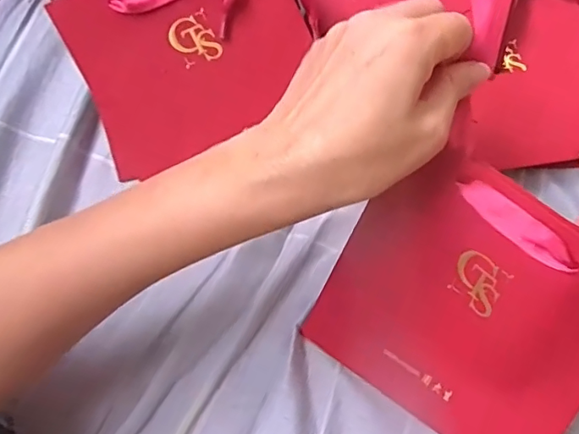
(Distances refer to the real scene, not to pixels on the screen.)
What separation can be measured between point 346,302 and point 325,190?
0.105 m

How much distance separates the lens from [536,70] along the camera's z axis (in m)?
0.335

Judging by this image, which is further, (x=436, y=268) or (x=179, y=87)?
(x=179, y=87)

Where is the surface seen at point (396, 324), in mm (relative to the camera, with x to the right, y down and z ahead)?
(60, 59, 280)

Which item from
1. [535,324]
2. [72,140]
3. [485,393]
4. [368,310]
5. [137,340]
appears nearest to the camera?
[535,324]

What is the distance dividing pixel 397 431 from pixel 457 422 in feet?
0.108

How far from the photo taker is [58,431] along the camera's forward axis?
11.97 inches

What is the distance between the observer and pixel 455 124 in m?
0.244

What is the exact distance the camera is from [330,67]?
211mm

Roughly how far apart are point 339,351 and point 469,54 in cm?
17.7

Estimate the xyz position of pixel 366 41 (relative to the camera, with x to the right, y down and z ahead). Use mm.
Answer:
(33, -73, 204)

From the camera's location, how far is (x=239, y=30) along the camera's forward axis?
13.05 inches

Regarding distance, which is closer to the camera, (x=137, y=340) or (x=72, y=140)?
(x=137, y=340)

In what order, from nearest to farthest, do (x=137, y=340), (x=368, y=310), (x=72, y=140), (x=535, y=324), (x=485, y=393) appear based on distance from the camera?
(x=535, y=324) < (x=485, y=393) < (x=368, y=310) < (x=137, y=340) < (x=72, y=140)

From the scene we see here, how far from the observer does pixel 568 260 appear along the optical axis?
205mm

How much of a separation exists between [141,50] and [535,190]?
0.891ft

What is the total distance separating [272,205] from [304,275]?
0.120 meters

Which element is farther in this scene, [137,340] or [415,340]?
[137,340]

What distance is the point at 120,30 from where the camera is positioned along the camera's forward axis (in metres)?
0.326

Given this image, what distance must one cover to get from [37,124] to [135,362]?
7.33 inches

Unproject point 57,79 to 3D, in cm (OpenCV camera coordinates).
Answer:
(-16.7, -10.2, 39.5)

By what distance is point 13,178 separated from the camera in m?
0.365

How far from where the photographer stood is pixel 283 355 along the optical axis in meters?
0.298
